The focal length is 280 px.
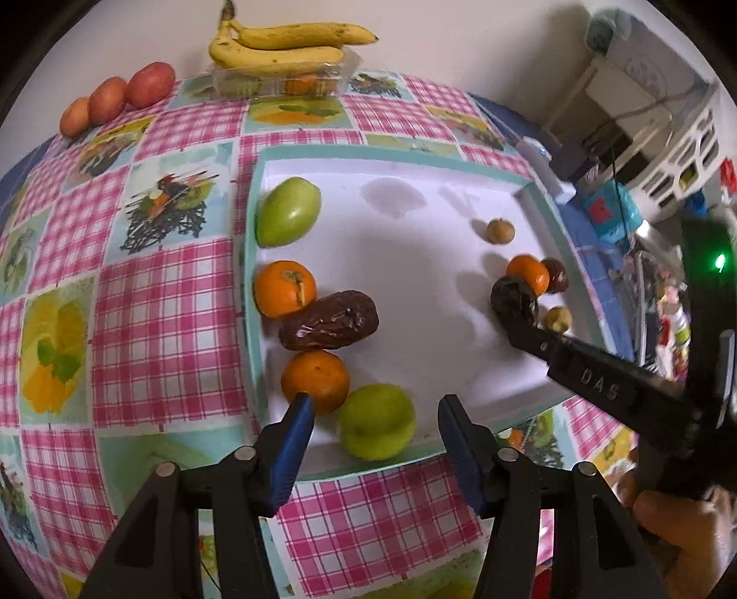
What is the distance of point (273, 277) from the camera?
141 mm

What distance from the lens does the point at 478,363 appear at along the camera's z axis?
0.191m

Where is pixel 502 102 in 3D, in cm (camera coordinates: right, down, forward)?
(28.0, -48.0, 42.4)

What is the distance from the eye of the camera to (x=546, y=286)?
202 mm

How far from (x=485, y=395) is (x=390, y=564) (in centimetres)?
13.2

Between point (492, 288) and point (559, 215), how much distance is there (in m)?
0.225

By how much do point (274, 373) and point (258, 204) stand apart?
11.3cm

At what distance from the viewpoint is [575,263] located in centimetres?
23.0

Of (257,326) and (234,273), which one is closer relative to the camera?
(257,326)

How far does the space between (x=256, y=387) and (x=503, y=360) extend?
17.1cm

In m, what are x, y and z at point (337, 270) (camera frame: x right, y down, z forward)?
(-0.024, -0.036, 0.187)

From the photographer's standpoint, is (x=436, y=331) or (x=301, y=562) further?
(x=436, y=331)

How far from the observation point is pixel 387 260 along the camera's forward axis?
0.654 feet

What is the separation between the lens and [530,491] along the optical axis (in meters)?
0.056

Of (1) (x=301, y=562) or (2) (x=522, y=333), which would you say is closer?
(1) (x=301, y=562)

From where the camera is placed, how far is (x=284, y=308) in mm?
142

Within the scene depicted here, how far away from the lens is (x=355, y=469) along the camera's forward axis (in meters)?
0.131
